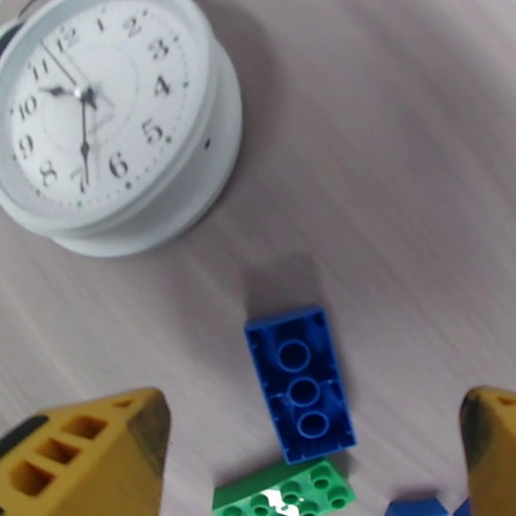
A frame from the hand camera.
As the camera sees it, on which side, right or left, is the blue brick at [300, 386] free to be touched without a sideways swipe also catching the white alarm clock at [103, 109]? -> right
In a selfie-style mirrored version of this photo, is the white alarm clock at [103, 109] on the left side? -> no
